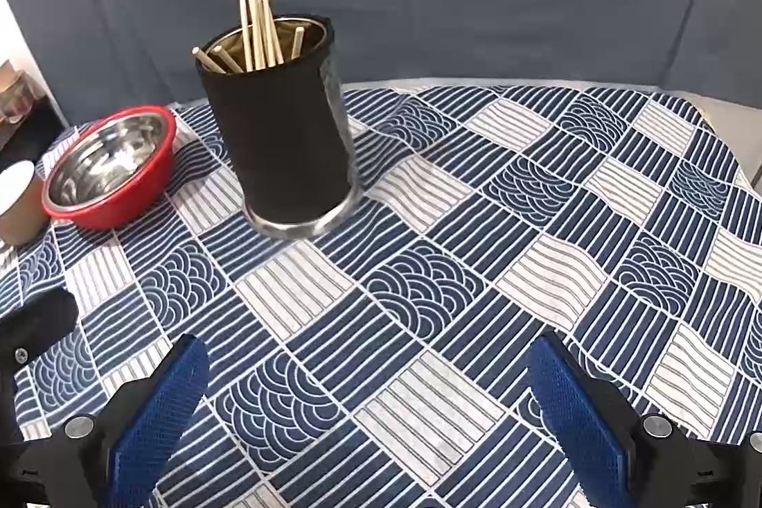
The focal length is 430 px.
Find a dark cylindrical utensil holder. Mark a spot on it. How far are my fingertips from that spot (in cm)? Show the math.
Where the fingertips would meet: pixel (366, 339), depth ≈ 12.9 cm
Dark cylindrical utensil holder: pixel (280, 118), depth ≈ 28.9 cm
Forward = object depth − fingertip depth = 28.9 − 12.9 = 16.0 cm
Right of the fingertips ≈ -5.8 cm
Down from the fingertips ≈ -10.9 cm
Total distance = √(forward² + right² + down²) = √(16.0² + (-5.8)² + (-10.9)²) = 20.2 cm
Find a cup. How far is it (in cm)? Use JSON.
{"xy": [11, 209], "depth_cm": 36.1}
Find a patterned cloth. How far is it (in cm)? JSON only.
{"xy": [369, 488], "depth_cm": 23.0}
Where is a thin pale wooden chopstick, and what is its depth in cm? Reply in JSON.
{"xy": [242, 0], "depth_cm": 31.1}
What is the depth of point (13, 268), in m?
0.384
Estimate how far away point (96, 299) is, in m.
0.347
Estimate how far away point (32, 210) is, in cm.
38.7
